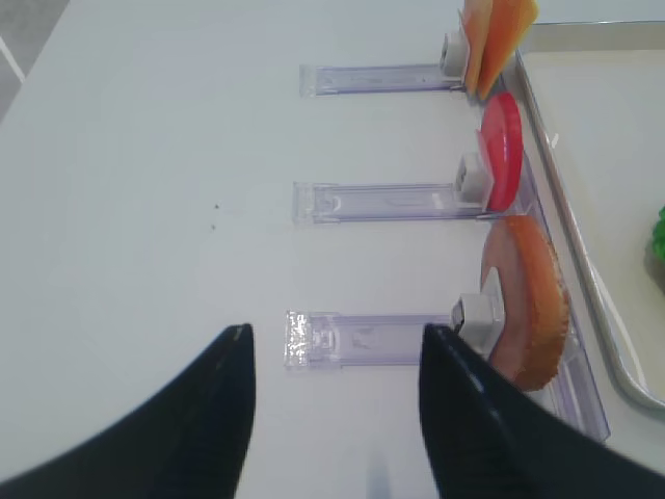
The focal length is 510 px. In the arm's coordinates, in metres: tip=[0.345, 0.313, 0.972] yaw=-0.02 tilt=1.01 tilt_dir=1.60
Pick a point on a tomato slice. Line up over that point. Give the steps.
Tomato slice: at (503, 150)
Going straight down, the gripper lands at: (361, 492)
Offset right in the picture ≈ 0.103 m
Offset up in the picture ≈ 0.190 m
Picture right, in the arm's axes = (cos(yaw), sin(yaw)) = (cos(-0.02), sin(-0.02)) = (1.000, -0.020)
Picture up, in the arm's axes = (-sin(yaw), cos(yaw)) = (0.020, 1.000)
Move = offset right × picture right + offset up × picture up = 0.103 × (1.000, -0.020) + 0.190 × (0.020, 1.000) = (0.107, 0.188) m
Target = tip + move = (0.345, 0.313) + (0.107, 0.188) = (0.452, 0.501) m
Length of the move = √(0.107² + 0.188²) = 0.216 m
Lined up before moving (within 0.02 m)? 0.216 ≥ 0.02, so no
